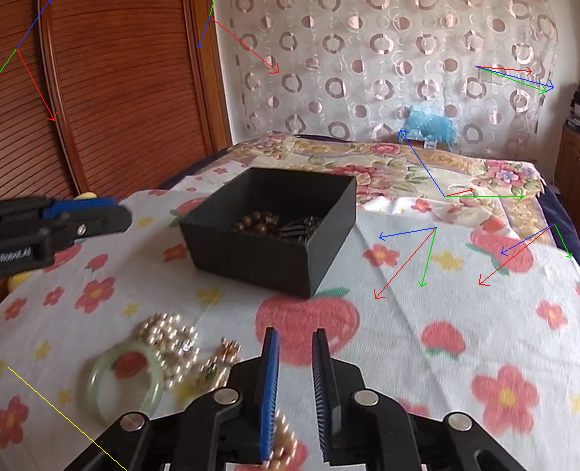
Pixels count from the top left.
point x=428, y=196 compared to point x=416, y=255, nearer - Point x=416, y=255
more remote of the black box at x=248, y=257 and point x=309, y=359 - The black box at x=248, y=257
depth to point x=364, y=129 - 199.5 centimetres
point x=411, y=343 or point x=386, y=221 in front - Point x=411, y=343
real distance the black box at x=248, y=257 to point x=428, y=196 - 88.7 centimetres
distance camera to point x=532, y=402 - 13.0 centimetres
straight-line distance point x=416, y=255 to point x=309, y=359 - 14.9 centimetres
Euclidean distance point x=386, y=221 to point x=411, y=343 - 16.4 centimetres
